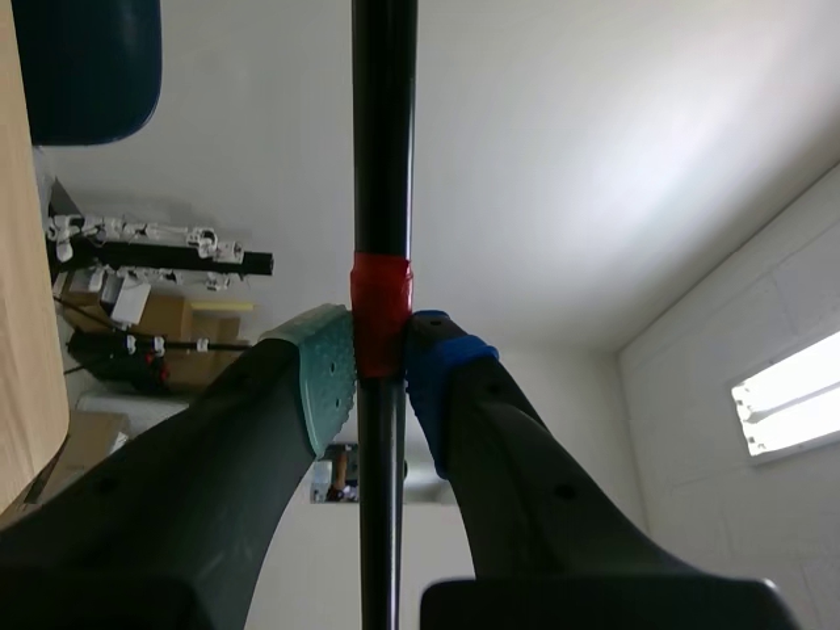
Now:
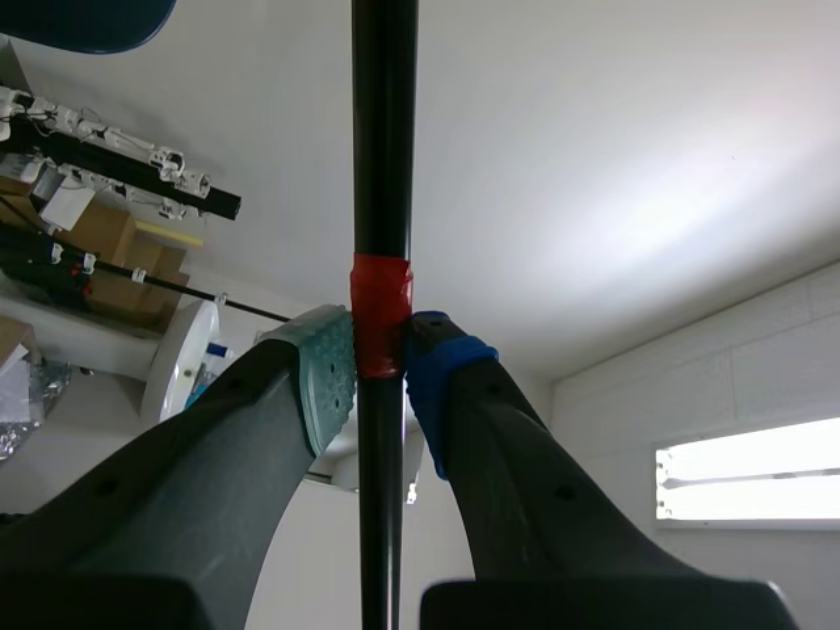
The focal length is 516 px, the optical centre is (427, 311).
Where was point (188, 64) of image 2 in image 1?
[198, 150]
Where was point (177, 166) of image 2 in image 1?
[211, 240]
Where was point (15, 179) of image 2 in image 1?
[85, 291]
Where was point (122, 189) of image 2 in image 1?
[172, 276]
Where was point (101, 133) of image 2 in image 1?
[143, 230]
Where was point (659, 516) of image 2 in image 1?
[753, 452]
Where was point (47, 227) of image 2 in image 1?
[120, 326]
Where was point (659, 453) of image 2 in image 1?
[735, 390]
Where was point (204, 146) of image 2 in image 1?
[229, 217]
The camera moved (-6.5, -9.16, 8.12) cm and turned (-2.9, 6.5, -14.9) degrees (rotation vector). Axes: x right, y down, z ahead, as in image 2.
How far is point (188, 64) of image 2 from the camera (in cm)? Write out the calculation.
In image 1: (198, 150)
Lens distortion: small
Corrected for the turn = (198, 150) rotated by (2.9, -6.5, 14.9) degrees = (177, 45)
Parallax in y = 45 - 64 = -19 px
Pixels from centre = 45 - 311 = -266 px
Depth = (focal length × move down - pixels from centre × move ahead) / parallax = (516 × (-9.16) - (-266) × 8.12) / (-19) = (-4726.56 - (-2159.92)) / (-19) = -2566.64 / (-19) = 135.1 cm
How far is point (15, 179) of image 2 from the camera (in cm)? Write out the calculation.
In image 1: (85, 291)
Lens distortion: too large to triangulate
Depth by eye ≈ 169.2 cm
